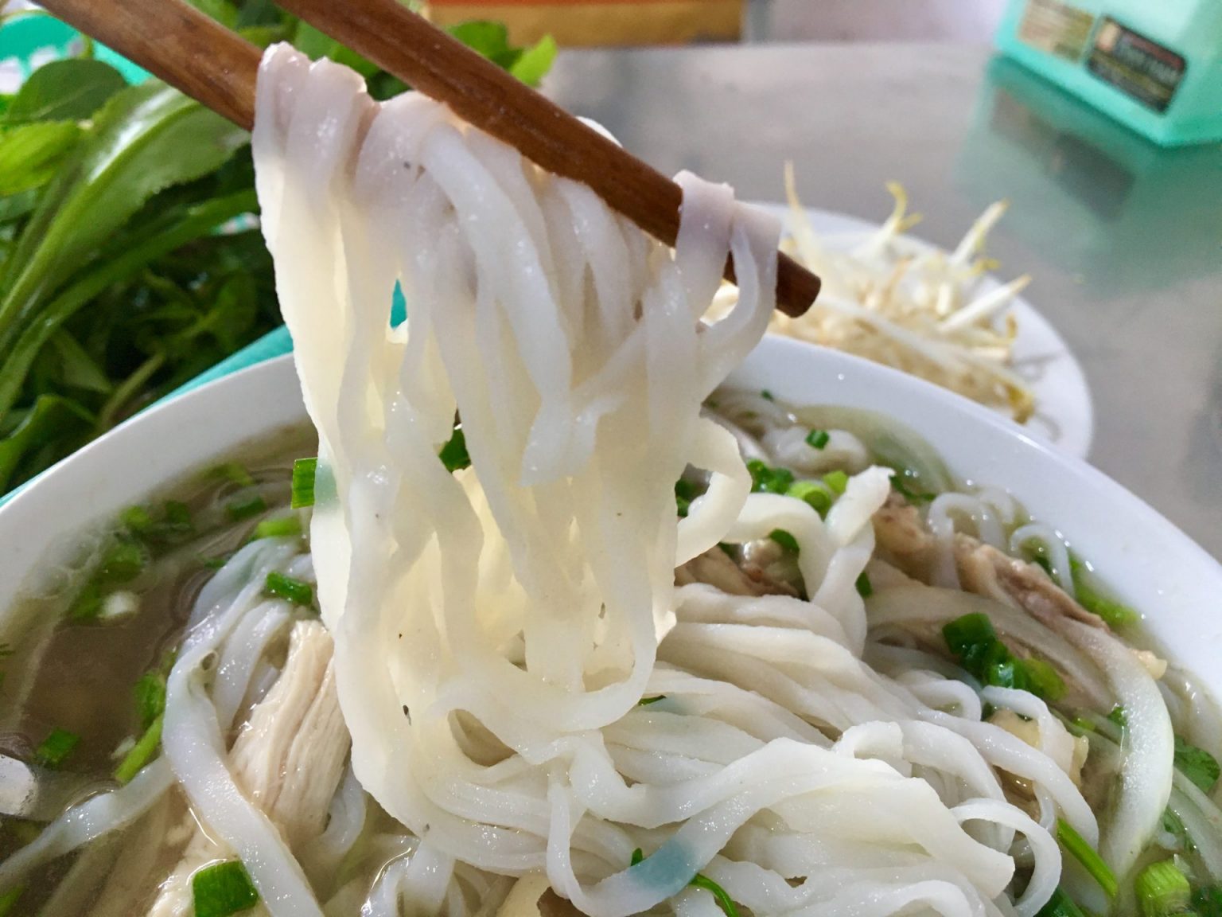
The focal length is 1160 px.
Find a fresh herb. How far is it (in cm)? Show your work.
Pixel: (998, 659)
Opposite edges: (943, 626), (1064, 696)
Size in pixels = √((1064 − 943)² + (696 − 626)²) = 140 px
True size ≈ 3.2 cm
Distance from the camera = focal length × true size ÷ size in pixels = 1160 × 3.2 ÷ 140 = 26.5 cm
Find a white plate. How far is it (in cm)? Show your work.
Pixel: (1028, 345)
Opposite edges: (759, 203), (1094, 421)
Size in pixels = √((1094 − 759)² + (421 − 203)²) = 400 px
True size ≈ 14.0 cm
Distance from the camera = focal length × true size ÷ size in pixels = 1160 × 14.0 ÷ 400 = 40.6 cm
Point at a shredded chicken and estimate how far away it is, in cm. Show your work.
Pixel: (1016, 583)
Opposite edges: (955, 552), (1106, 629)
Size in pixels = √((1106 − 955)² + (629 − 552)²) = 169 px
True size ≈ 4.1 cm
Distance from the camera = focal length × true size ÷ size in pixels = 1160 × 4.1 ÷ 169 = 28.1 cm
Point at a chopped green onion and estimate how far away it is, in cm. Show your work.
Pixel: (1087, 857)
Opposite edges: (1057, 819), (1116, 891)
Size in pixels = √((1116 − 1057)² + (891 − 819)²) = 93 px
True size ≈ 1.8 cm
Distance from the camera = focal length × true size ÷ size in pixels = 1160 × 1.8 ÷ 93 = 22.5 cm
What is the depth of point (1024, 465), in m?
0.29
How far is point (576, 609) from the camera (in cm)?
21.9
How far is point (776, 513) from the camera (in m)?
0.27
